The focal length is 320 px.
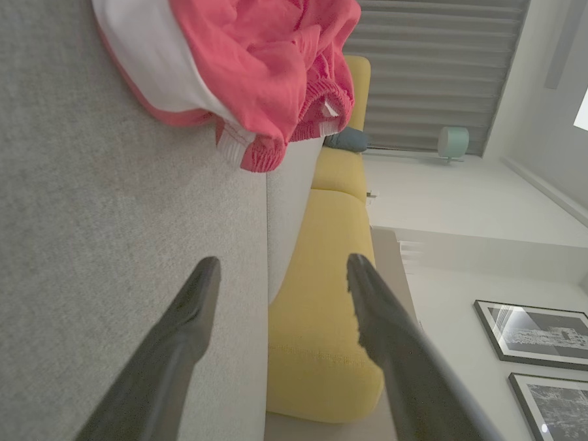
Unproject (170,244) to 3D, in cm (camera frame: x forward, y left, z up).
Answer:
(18.3, 7.2, -1.4)

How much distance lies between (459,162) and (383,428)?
329.9 cm

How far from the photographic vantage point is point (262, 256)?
44.3 centimetres

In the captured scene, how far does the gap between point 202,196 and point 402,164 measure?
3.450 m

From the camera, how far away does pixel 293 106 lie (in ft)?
0.496

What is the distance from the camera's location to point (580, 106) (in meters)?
2.697

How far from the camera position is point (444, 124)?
3734 millimetres

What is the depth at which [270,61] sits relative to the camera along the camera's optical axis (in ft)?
0.505

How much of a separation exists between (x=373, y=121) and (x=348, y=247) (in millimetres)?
2903

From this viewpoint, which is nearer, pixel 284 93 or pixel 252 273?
pixel 284 93

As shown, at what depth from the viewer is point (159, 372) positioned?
0.205 ft

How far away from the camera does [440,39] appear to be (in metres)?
3.367

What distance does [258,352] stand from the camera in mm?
440

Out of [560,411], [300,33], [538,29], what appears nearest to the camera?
[300,33]

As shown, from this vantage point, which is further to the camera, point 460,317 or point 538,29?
point 538,29

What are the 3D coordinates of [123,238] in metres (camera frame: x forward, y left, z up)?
(0.144, 0.079, -0.008)

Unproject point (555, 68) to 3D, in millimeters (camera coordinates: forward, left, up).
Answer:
(3130, -2517, 1471)

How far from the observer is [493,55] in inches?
133.05

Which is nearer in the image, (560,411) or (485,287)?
(560,411)

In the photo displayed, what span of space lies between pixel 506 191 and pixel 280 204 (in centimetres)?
287.6

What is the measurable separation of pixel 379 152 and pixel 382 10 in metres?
1.409

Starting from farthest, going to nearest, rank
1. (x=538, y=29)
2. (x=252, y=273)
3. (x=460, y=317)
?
(x=538, y=29), (x=460, y=317), (x=252, y=273)

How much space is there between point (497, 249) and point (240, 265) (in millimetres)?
2280
